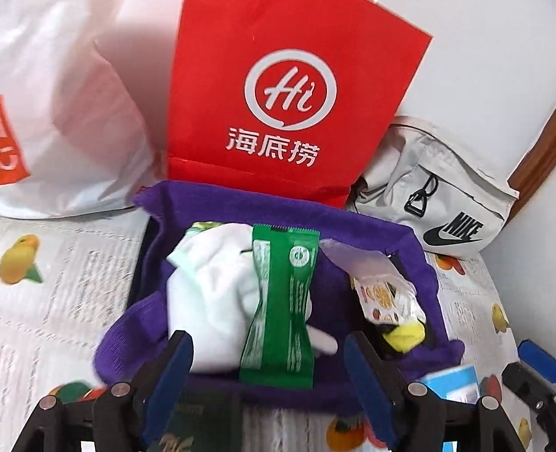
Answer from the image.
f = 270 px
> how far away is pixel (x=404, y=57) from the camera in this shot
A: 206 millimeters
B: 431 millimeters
A
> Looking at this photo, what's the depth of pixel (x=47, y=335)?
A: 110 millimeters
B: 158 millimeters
B
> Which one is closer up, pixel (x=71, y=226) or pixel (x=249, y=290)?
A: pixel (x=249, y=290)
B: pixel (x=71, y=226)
A
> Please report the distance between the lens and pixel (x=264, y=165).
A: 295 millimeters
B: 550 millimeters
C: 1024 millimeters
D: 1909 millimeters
A
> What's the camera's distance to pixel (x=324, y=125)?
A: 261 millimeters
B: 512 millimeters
A
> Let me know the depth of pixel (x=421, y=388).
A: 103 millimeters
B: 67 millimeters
B
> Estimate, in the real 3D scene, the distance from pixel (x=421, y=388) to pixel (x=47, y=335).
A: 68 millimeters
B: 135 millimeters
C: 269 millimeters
C
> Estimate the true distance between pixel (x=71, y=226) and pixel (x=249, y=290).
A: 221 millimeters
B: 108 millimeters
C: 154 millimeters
A
